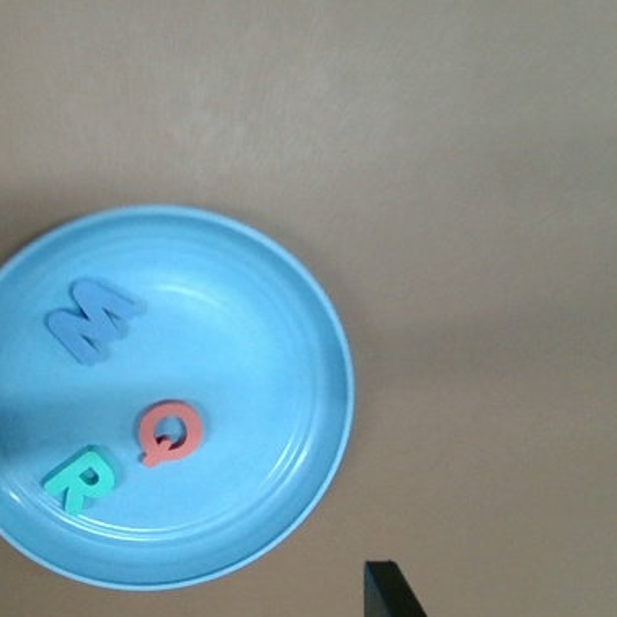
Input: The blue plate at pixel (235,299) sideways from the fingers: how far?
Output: Right 2 centimetres
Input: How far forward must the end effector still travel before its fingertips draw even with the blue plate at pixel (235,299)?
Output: 16 centimetres
